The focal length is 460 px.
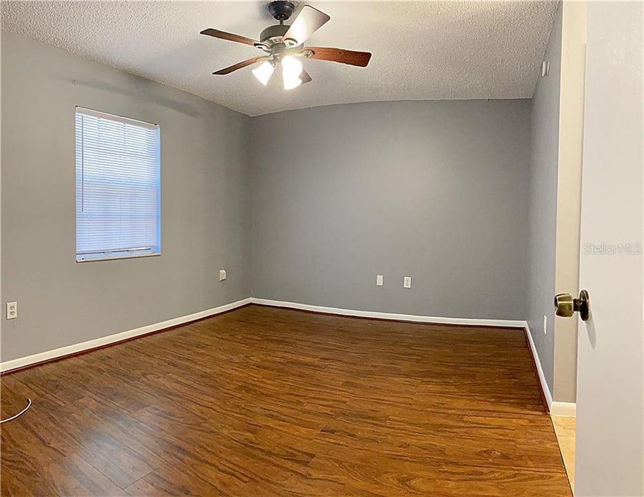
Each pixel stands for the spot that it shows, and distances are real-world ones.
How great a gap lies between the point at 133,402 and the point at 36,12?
2433 mm

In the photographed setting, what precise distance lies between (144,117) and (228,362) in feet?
7.61

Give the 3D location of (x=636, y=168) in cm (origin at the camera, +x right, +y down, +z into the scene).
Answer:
(48, -12, 70)

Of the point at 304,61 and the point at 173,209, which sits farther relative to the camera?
the point at 173,209

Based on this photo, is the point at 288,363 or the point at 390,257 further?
the point at 390,257

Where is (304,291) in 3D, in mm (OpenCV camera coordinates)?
(-206, 505, 5453)

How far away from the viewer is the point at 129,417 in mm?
2510

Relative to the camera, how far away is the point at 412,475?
197cm

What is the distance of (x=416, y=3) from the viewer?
8.87 feet

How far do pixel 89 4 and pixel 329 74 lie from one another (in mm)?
1958

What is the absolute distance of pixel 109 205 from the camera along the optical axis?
394 centimetres

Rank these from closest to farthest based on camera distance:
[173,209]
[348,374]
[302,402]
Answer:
[302,402], [348,374], [173,209]

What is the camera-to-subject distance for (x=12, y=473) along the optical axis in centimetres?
195

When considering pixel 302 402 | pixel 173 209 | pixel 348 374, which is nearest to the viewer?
pixel 302 402

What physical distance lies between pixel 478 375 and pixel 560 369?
2.60 feet

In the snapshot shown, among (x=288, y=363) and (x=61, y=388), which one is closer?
(x=61, y=388)

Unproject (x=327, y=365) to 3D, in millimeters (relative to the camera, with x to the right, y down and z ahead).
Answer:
(44, 870, 3463)

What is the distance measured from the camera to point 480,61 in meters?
3.64

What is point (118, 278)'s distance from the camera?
399 centimetres

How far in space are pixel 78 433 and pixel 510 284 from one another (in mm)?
3999

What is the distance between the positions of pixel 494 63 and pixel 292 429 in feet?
10.2

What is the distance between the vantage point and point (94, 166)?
12.4 ft

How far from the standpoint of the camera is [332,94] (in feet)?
15.5
